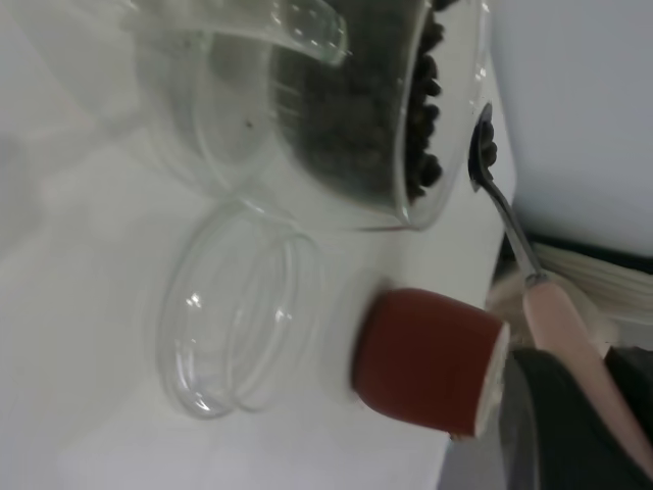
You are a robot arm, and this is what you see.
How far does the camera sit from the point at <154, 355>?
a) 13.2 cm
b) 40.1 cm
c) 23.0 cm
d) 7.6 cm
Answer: c
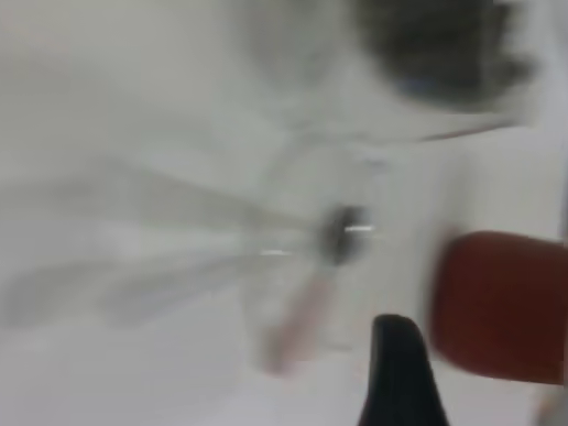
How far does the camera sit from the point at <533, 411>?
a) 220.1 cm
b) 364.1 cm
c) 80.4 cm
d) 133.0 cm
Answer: c
